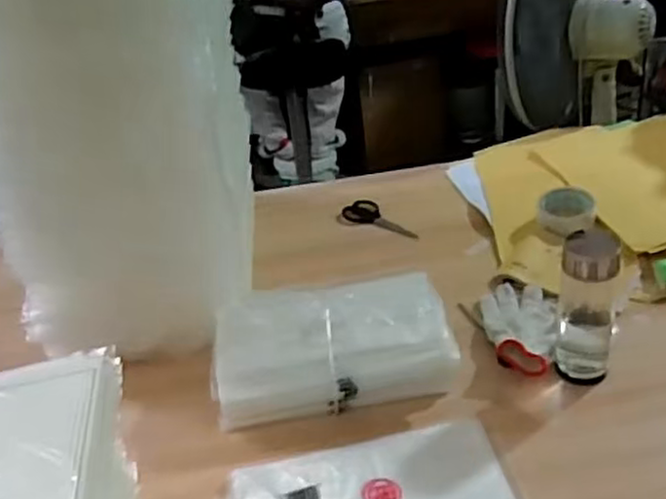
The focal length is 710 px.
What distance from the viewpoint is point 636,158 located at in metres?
1.183

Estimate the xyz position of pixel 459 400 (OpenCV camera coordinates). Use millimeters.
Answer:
(154, 185, 858)

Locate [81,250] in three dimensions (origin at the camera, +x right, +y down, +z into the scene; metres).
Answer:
(-0.343, 0.002, 0.999)

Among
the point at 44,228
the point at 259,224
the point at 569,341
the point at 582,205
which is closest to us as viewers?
the point at 569,341

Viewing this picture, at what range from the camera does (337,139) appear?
2.805 metres

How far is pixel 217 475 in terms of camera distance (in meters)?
0.885

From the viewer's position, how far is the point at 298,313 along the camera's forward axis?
892mm

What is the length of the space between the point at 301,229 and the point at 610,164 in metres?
0.549

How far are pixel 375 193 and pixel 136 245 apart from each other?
460 millimetres

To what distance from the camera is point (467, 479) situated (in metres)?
0.753

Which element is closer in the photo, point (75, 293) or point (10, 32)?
point (10, 32)

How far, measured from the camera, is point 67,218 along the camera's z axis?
97.5cm

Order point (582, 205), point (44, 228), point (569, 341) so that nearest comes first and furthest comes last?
point (569, 341) < point (44, 228) < point (582, 205)

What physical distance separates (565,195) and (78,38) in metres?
0.738

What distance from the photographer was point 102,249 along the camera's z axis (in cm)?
102.0

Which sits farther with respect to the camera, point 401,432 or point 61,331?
point 61,331

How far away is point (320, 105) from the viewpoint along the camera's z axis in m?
2.702

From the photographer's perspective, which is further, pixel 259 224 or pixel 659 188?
pixel 259 224

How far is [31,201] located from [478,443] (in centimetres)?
62.8

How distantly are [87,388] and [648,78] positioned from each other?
2.522 meters

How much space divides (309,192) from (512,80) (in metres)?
0.448

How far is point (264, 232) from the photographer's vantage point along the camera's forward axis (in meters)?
1.269

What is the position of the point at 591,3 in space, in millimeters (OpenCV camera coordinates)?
(487, -463, 1333)
